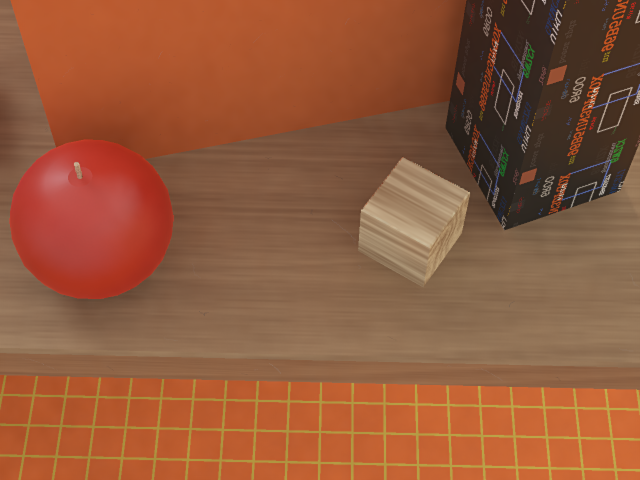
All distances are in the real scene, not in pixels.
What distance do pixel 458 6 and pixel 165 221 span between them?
0.190 meters

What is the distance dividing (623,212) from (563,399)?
83.5 cm

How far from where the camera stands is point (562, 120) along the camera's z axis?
0.543 metres

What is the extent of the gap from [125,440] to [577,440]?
0.549 meters

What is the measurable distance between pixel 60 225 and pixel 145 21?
10.6 centimetres

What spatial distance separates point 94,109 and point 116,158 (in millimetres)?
53

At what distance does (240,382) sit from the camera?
1426 mm

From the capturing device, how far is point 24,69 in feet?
2.206

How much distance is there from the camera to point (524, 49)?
1.703 ft

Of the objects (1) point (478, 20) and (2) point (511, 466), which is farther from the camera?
(2) point (511, 466)

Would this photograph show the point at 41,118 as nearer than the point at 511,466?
Yes

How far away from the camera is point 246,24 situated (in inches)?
22.36

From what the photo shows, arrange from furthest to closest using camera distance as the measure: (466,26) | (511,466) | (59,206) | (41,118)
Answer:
(511,466), (41,118), (466,26), (59,206)

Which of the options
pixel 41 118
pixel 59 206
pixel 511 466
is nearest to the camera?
pixel 59 206

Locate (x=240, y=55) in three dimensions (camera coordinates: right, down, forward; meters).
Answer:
(-0.041, -0.095, 0.586)

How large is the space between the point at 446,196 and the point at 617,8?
0.135 metres

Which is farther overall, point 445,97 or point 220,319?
point 445,97

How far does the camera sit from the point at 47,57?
1.815 feet

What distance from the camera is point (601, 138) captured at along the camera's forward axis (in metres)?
0.572

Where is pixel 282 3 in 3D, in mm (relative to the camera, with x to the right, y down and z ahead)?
(-18, -116, 562)

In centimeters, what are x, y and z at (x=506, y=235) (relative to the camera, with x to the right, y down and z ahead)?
(10.0, -0.2, 61.4)

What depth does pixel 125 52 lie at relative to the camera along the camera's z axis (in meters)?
0.564

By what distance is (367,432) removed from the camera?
139.2 cm
